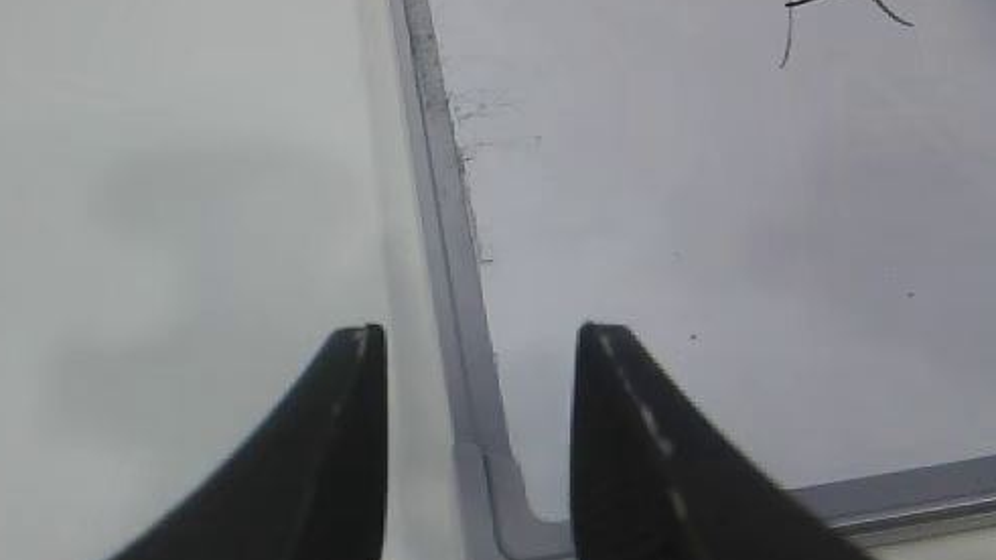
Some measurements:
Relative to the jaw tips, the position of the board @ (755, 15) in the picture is higher.
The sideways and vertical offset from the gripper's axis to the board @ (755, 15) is 0.118 m to the right and 0.029 m down.
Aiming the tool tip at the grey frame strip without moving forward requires 0.014 m to the right and 0.140 m down.
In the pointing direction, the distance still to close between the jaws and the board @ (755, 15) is 0.304 m.
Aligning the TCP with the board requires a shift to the right.
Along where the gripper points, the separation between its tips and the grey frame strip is 0.121 m.
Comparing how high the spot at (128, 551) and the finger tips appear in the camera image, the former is lower.
